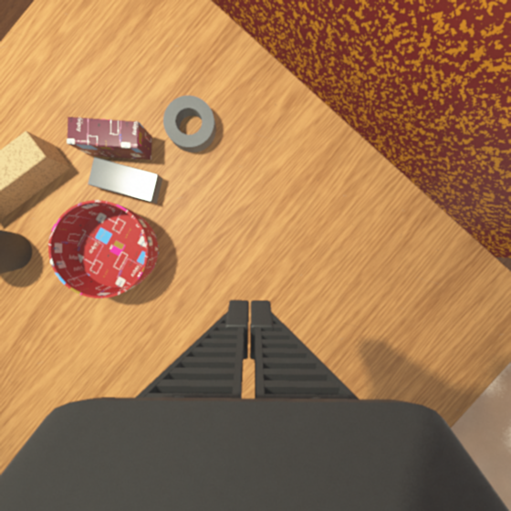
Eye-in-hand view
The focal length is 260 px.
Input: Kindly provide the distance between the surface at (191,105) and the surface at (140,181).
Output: around 4.3 inches
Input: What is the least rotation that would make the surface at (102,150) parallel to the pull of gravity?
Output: around 1°
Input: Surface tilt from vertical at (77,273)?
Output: around 6°
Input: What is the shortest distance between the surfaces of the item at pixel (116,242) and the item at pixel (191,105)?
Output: around 3.8 inches
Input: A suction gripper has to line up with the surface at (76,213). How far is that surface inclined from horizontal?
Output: around 87°
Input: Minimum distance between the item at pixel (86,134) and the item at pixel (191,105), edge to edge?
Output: around 0.8 inches
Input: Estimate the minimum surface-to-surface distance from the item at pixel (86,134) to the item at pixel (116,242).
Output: around 2.4 inches
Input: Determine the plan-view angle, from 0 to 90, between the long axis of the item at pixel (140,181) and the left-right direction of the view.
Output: around 15°
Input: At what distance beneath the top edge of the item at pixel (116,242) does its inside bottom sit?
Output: around 1.6 inches
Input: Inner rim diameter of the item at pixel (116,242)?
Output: around 4.1 inches
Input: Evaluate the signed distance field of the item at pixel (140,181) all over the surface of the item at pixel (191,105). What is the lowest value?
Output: around 1.7 inches
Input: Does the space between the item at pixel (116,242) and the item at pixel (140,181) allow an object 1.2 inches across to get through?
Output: no
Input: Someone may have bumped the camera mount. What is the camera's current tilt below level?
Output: around 87°
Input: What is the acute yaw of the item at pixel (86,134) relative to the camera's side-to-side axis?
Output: around 4°
